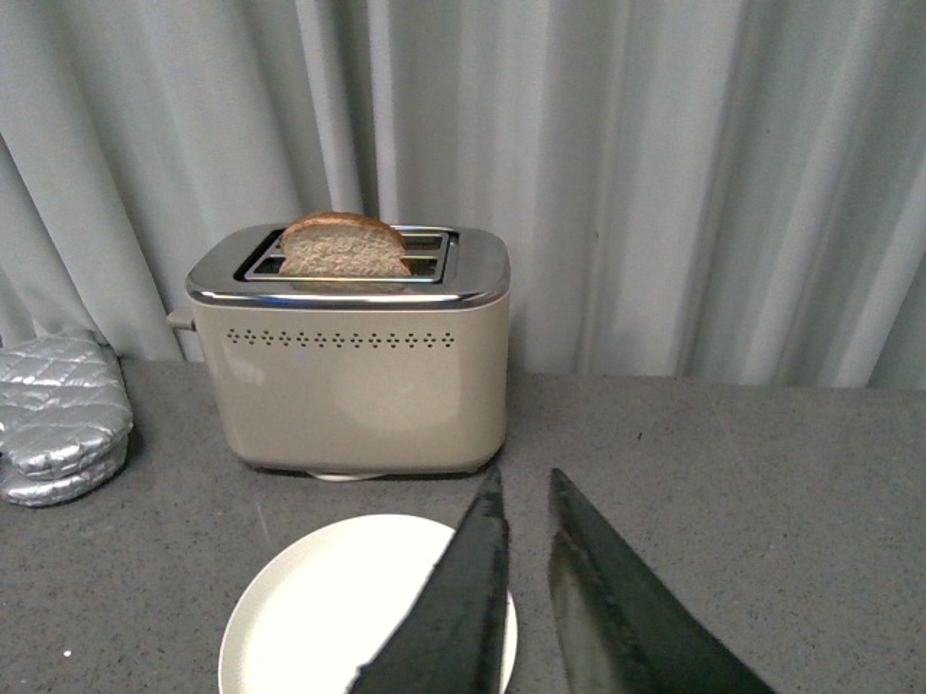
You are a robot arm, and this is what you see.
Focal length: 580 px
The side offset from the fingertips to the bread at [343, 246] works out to 9.8 centimetres left.
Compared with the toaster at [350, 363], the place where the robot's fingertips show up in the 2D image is lower.
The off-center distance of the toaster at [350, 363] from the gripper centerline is 9.4 centimetres left.
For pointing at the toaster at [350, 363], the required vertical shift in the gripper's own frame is down.
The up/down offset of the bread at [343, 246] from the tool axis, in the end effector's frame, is 7.6 centimetres down.
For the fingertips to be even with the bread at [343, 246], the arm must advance 33.5 centimetres.
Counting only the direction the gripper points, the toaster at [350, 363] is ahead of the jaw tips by 29.9 centimetres.
